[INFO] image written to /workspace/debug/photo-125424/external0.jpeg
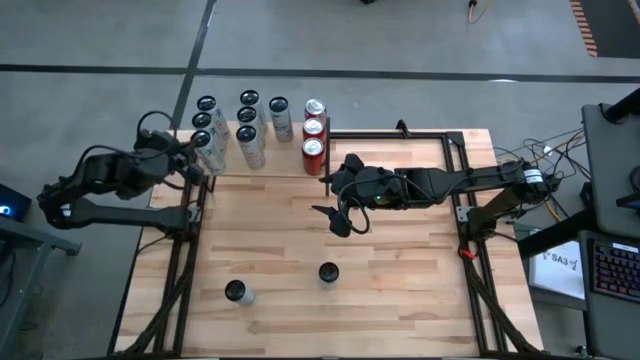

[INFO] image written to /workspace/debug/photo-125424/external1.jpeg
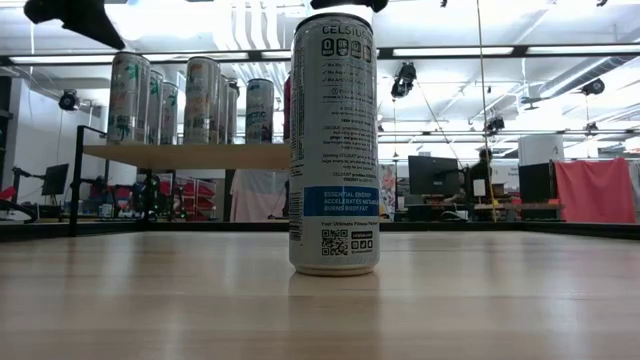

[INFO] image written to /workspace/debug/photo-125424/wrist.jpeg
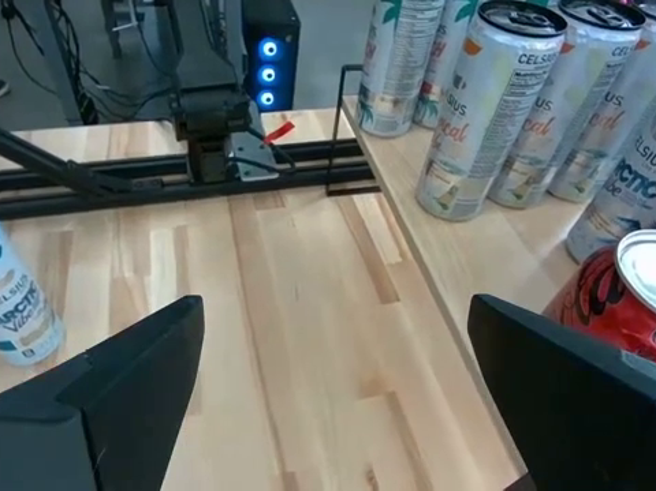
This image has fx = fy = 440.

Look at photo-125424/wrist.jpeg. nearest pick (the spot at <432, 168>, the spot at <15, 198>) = The spot at <432, 168>.
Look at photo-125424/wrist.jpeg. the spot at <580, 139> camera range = 36.3 cm.
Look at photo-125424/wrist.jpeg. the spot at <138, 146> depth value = 62.9 cm.
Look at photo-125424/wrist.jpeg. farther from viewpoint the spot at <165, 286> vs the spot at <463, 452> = The spot at <165, 286>.
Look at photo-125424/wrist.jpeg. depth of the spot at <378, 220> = 57.8 cm.
